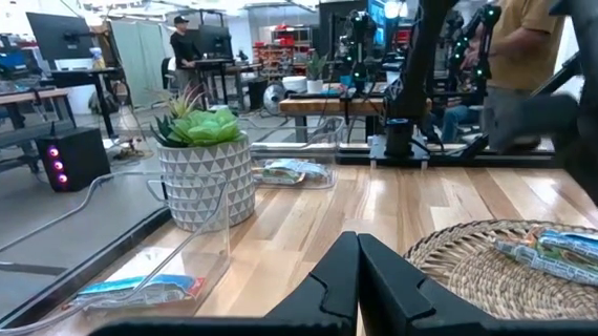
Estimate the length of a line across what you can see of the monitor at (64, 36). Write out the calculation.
Physical span: about 58.9 cm
Endpoints: (35, 36), (90, 36)
Span in the image = 90 - 35 = 55 px
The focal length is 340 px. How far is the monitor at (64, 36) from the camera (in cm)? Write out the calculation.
Depth = focal length * physical span / span in the image = 340 * 58.9 / 55 = 364.1 cm
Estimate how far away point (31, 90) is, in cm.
320.0
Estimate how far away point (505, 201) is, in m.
0.564
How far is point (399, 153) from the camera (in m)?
0.748
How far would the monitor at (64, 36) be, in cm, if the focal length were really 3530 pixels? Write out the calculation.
Depth = focal length * physical span / span in the image = 3530 * 58.9 / 55 = 3780.3 cm
